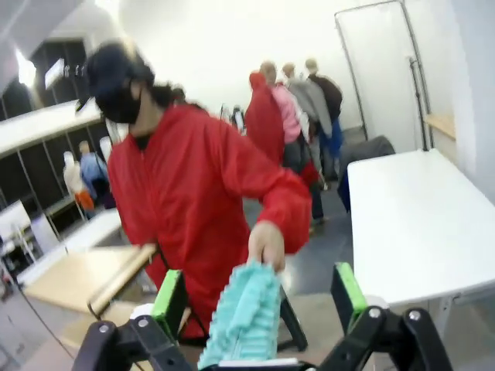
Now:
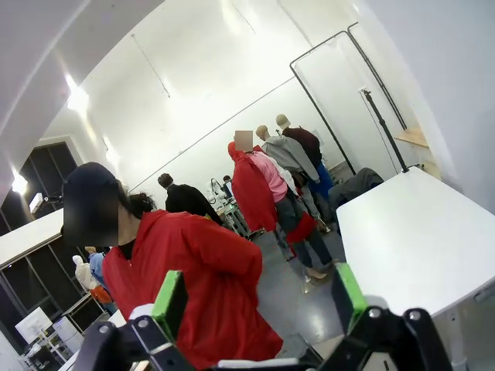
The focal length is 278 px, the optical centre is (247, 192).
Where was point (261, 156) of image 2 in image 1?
[283, 92]
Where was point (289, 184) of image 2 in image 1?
[303, 128]
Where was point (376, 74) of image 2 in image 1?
[417, 52]
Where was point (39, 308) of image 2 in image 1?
[20, 205]
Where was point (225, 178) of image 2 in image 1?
[235, 107]
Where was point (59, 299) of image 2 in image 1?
[42, 198]
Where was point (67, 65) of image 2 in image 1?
out of view
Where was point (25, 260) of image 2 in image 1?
[17, 155]
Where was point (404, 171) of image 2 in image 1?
[424, 149]
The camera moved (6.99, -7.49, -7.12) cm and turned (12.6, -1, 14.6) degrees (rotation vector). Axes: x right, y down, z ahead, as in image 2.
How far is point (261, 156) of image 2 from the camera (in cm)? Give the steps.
In image 1: (283, 92)
Lens distortion: too large to triangulate
Depth by eye ≈ 254.0 cm
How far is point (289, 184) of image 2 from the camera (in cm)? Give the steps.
In image 1: (303, 128)
Lens distortion: small
Without the rotation = (303, 128) rotated by (-12.6, 1, -14.6) degrees = (296, 177)
Parallax in x = 296 - 289 = 7 px, too small to triangulate
Depth by eye ≈ 247.5 cm
